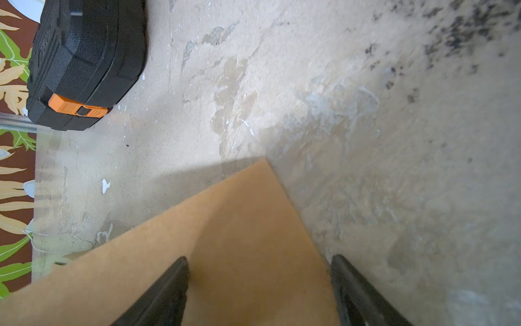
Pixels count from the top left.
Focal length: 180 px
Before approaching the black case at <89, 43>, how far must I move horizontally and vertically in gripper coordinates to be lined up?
It's 16.6 centimetres left and 10.5 centimetres up in the gripper's frame.
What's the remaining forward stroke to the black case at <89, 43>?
That'd be 14.1 centimetres.
